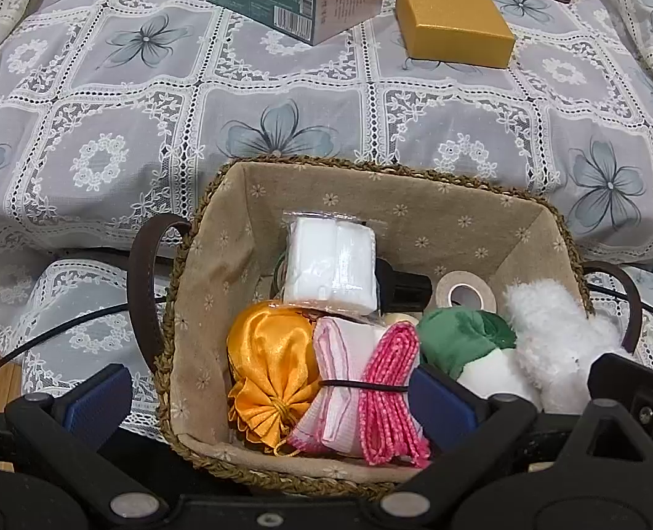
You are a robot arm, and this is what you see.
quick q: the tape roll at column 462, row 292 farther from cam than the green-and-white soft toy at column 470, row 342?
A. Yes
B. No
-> A
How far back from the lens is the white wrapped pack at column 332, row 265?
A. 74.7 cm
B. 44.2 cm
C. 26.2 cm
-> C
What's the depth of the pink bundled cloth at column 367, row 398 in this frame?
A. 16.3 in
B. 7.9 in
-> B
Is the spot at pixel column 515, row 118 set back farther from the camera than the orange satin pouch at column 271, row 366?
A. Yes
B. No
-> A
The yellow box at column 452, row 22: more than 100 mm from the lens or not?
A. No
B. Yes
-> B
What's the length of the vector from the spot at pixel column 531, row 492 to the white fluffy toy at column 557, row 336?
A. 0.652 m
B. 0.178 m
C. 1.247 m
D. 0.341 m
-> B
